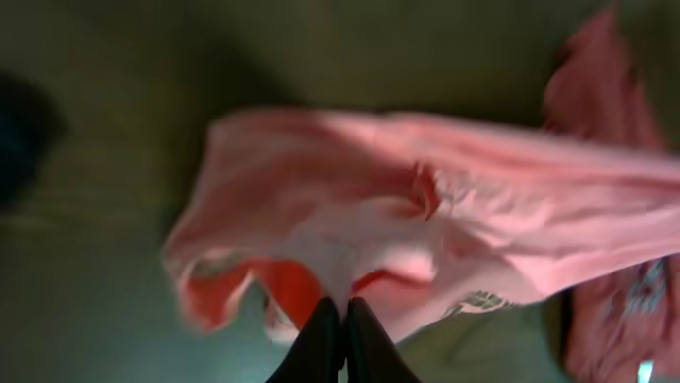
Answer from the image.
### What's the 3D distance the cloth at x=446, y=234 to the spot at pixel x=105, y=19? (Unit: cm)
41.5 centimeters.

### How do the spot at pixel x=634, y=244 and the spot at pixel x=134, y=364 compare, which is closer to the camera?
The spot at pixel x=134, y=364.

### Is the cloth at x=446, y=234 more distant from the camera than 15 centimeters? Write 1 for yes and 0 for no.
1

### Report the depth value at the spot at pixel x=131, y=182. (Unit: cm)
33.3 centimeters.

### Give the depth of the spot at pixel x=250, y=133 relative to the camera. (Unit: cm)
37.4 centimeters.

### If I'm looking through this camera, how far away is the spot at pixel x=310, y=85? (Unit: cm)
41.6 centimeters.

